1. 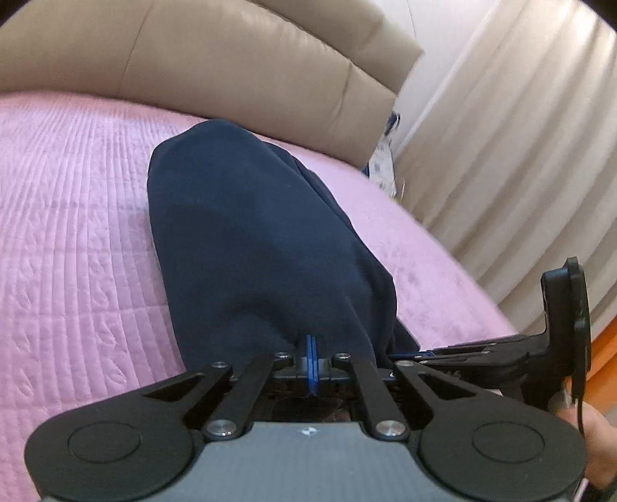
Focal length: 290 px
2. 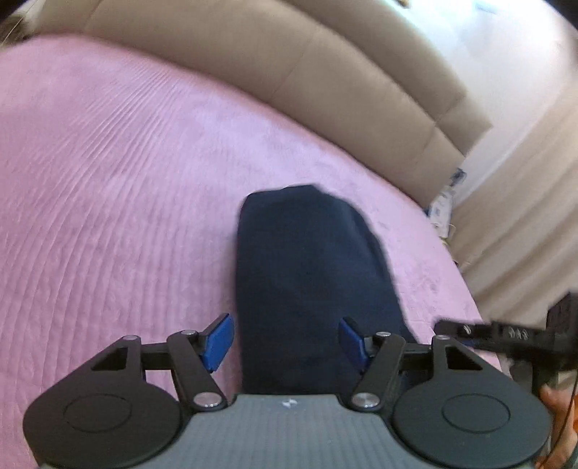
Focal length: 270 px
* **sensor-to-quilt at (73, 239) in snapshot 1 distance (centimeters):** 19
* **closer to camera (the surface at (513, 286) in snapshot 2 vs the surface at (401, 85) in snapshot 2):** surface at (401, 85) in snapshot 2
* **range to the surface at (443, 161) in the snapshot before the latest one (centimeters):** 131
